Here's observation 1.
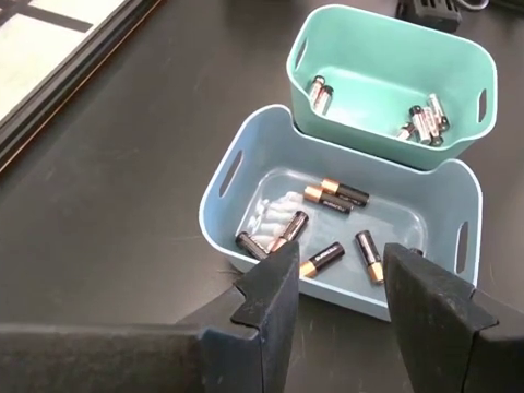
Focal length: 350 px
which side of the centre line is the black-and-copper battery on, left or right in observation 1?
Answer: right
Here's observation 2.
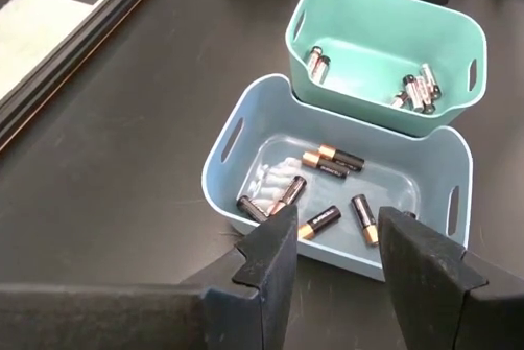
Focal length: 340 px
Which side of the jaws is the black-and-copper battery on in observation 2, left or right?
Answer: right
